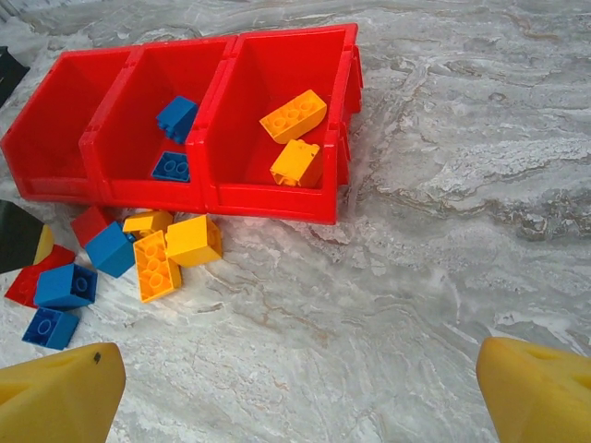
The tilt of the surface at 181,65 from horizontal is 85°.
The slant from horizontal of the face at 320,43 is 84°.
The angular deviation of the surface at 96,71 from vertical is 2°.
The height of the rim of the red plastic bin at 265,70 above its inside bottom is 0.075 m.
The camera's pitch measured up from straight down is 31°.
